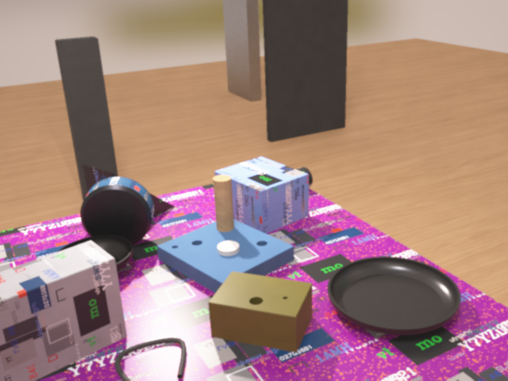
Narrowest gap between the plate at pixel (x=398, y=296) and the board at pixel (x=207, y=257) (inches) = 2.7
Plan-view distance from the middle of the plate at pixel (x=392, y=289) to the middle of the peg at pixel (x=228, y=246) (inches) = 7.7
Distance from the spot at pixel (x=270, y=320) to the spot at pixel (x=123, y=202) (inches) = 10.6
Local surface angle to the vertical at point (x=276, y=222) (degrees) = 0
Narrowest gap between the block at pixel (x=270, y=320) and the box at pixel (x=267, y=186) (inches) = 6.0
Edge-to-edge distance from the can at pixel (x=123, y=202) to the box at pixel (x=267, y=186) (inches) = 3.8
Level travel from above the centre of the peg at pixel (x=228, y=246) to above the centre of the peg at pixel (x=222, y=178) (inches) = 2.3
